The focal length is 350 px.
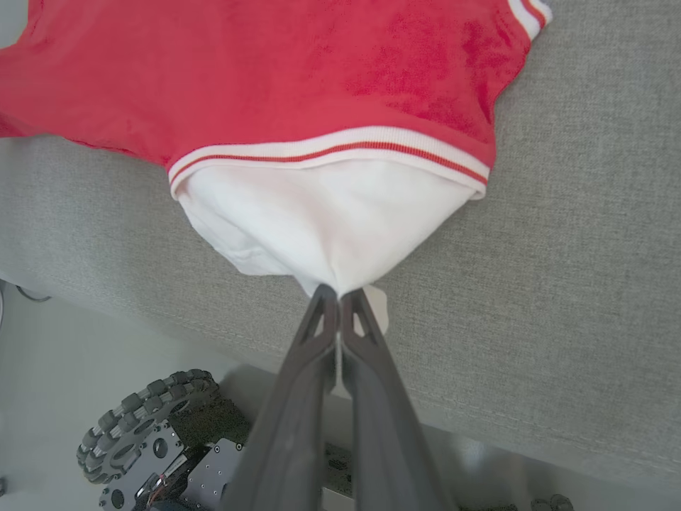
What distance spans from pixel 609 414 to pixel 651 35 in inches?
6.25

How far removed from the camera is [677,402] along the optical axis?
13.2 cm

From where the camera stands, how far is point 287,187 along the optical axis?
13.8 centimetres

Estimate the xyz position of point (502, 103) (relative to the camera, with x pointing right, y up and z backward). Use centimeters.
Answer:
(7.0, 6.6, -14.7)

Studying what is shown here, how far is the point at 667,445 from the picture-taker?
13.7 centimetres

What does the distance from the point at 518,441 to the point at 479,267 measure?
0.09 m

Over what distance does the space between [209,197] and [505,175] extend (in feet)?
0.42

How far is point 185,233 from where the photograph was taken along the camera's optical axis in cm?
22.0

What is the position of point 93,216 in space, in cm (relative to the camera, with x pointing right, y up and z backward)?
(-18.1, 2.8, -25.5)

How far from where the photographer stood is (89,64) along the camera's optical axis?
9.34 inches

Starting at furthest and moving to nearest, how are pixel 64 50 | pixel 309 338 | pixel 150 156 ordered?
pixel 64 50
pixel 150 156
pixel 309 338

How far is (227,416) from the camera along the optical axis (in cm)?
48.3

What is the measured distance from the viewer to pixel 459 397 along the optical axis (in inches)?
6.76

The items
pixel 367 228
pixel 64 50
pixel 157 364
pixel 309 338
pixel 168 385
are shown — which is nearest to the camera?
pixel 309 338

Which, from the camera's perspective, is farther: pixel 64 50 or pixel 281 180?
pixel 64 50

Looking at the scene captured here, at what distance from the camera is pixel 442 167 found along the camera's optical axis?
0.427 feet

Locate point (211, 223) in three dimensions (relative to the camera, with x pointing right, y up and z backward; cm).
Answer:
(-5.8, 1.4, -15.8)

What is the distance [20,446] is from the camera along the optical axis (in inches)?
28.58

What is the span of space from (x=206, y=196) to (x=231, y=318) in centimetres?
9.6

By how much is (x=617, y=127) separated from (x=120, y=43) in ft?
0.94

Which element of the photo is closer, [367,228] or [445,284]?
[367,228]

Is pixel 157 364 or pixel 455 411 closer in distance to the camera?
pixel 455 411

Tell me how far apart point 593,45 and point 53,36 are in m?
0.36
